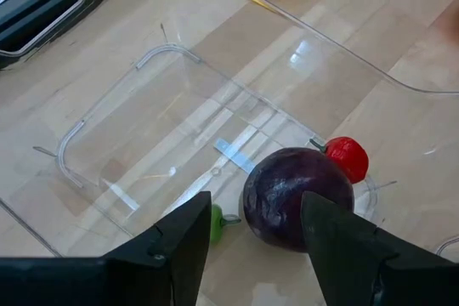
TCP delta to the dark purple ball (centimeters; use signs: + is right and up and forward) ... (2.0, -2.4, 4.1)
